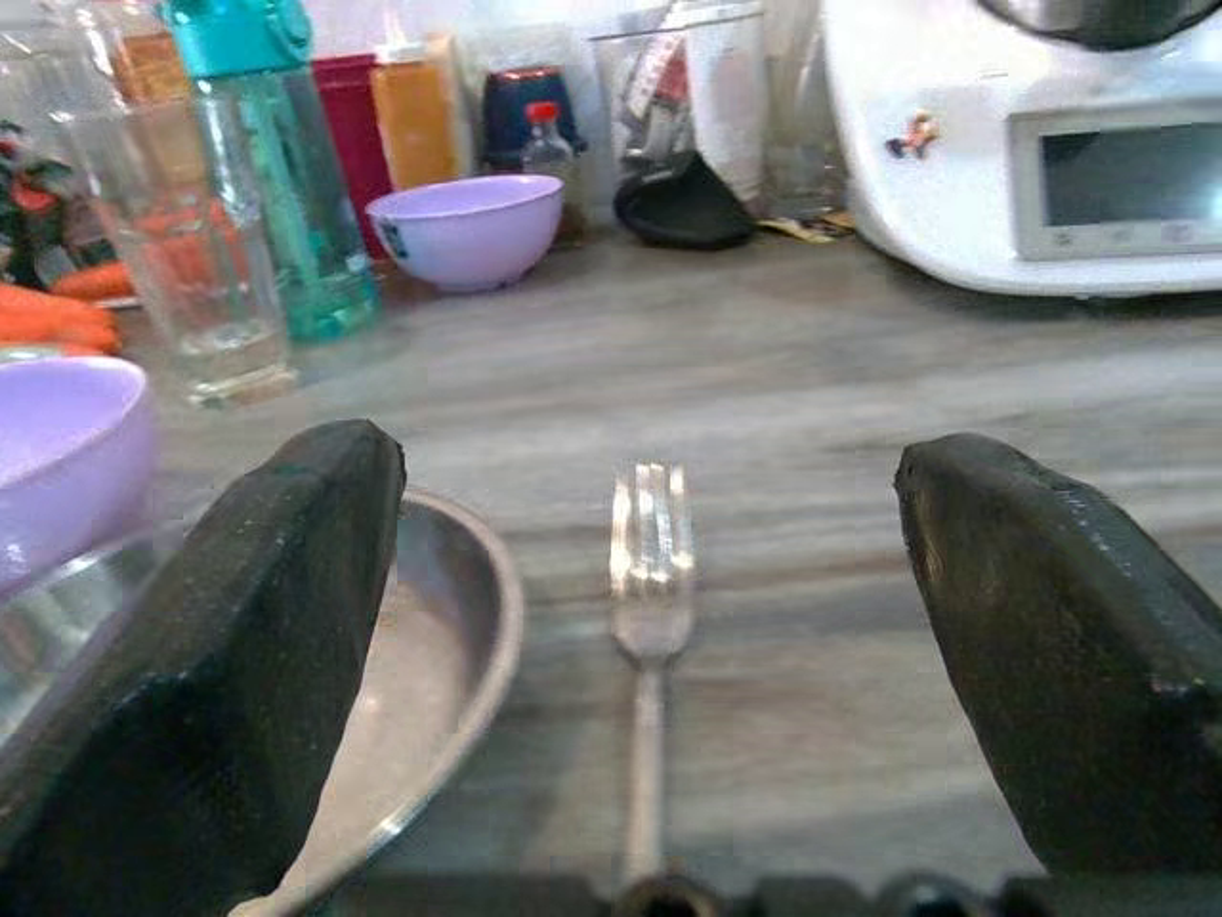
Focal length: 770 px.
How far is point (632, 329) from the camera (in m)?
0.451
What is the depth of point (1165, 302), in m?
0.393
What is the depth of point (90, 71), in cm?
64.5
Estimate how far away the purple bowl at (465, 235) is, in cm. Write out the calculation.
Actual size: about 12.0 cm
Edge pixels: (385, 247), (557, 222)
Size in the image = sqrt((557 - 385)^2 + (247 - 222)^2) = 174 px
Depth = focal length * actual size / size in the image = 770 * 12.0 / 174 = 53.1 cm
